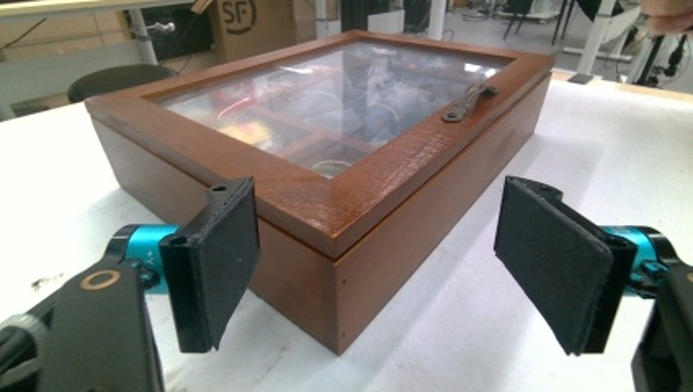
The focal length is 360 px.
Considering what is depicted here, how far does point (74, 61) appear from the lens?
4.806 feet

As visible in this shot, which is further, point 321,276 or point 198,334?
point 321,276

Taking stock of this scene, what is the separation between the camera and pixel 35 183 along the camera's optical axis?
0.241 meters

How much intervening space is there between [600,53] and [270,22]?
2.494 meters

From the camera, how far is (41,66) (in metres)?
1.395

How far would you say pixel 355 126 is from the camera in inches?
7.71

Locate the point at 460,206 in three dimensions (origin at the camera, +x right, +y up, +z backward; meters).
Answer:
(0.062, -0.006, -0.195)

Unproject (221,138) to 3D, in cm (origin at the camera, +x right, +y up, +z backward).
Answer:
(-5.7, 2.6, -16.1)

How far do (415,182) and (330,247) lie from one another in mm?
47

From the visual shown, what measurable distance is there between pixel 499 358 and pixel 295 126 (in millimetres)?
147

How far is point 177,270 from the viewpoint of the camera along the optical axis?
2.63 inches

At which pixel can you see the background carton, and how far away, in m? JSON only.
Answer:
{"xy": [247, 22], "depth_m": 2.347}

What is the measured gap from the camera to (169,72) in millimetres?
1117

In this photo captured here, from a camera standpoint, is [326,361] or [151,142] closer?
[326,361]

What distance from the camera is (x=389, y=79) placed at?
0.849 feet

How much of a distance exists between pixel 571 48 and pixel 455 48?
11.534ft

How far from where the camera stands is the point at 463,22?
3.903m

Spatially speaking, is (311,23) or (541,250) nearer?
(541,250)
